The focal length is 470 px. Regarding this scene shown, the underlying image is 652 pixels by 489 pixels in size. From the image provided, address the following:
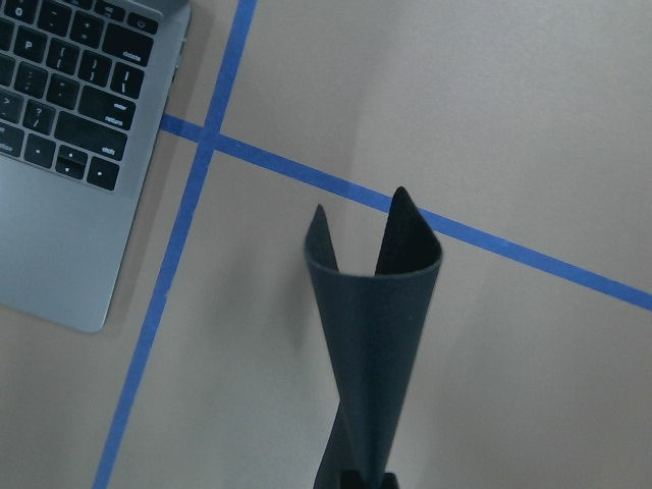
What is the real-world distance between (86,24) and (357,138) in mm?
165

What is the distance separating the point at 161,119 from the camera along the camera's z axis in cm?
27.5

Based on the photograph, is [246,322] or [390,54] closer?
[390,54]

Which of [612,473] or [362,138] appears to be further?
[612,473]

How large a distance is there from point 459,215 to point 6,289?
0.29 m

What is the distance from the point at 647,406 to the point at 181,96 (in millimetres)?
362

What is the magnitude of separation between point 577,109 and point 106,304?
0.31m

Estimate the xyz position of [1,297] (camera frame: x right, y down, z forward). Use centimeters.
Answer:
(-20.9, 3.5, 30.2)

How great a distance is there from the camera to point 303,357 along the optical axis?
0.31 m

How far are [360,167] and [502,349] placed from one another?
15.2cm

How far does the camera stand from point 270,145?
281 mm

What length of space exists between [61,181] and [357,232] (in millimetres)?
181

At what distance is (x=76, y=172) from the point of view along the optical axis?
0.917ft

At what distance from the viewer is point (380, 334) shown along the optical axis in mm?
127

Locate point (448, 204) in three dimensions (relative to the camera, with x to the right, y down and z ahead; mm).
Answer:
(75, -24, 287)

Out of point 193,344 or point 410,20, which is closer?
point 410,20

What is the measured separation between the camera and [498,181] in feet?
0.93

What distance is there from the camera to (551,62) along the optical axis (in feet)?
0.88

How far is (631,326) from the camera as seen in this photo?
302mm

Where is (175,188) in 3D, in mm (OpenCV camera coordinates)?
(-92, -33, 288)

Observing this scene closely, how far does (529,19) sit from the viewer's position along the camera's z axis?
0.26 m
